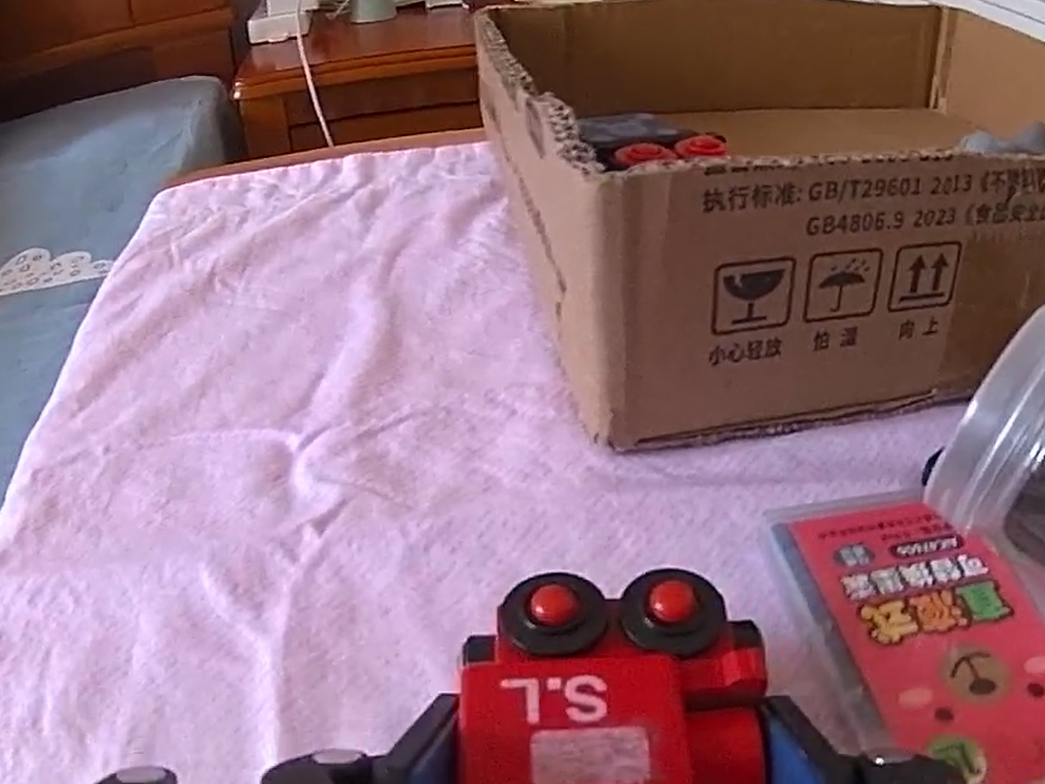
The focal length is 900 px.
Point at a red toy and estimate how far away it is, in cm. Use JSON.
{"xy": [609, 724], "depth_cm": 12.8}
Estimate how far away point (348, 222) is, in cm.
34.3
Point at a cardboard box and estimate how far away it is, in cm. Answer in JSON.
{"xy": [851, 267], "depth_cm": 20.8}
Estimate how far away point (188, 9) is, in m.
0.859
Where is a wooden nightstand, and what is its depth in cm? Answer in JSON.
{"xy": [395, 76], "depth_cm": 81.8}
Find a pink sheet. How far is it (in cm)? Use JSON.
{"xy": [295, 468], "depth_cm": 22.8}
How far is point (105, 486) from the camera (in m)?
0.222
